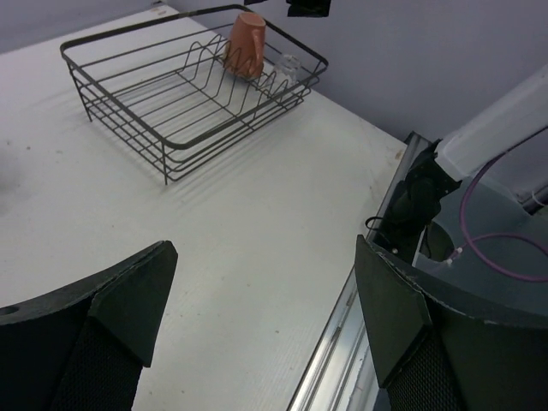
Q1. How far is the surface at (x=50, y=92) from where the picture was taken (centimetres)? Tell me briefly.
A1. Close to 55.0 cm.

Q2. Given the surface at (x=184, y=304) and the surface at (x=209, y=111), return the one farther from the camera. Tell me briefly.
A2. The surface at (x=209, y=111), I'd say.

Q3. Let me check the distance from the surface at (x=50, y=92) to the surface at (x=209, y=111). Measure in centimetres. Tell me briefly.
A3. 26.3 cm

